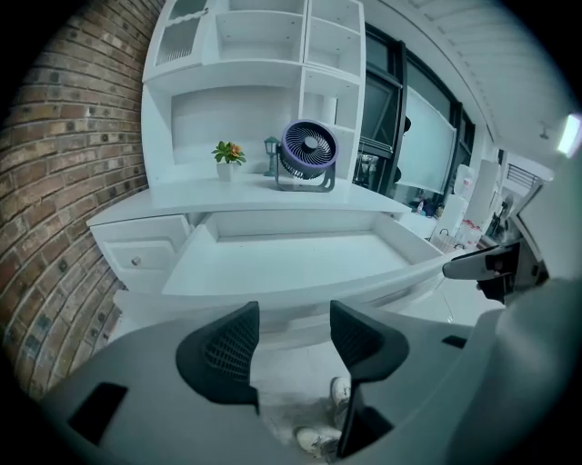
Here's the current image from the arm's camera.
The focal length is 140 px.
How much is the distance from the surface at (399,156) to the small potted plant near (227,154)? Tell me briefly.
The distance is about 180.7 centimetres.
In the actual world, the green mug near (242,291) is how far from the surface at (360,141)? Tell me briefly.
The camera can't see the green mug from here.
I need to know which is nearer the camera, the surface at (415,192) or the surface at (233,111). Tell me briefly.
The surface at (233,111) is closest.
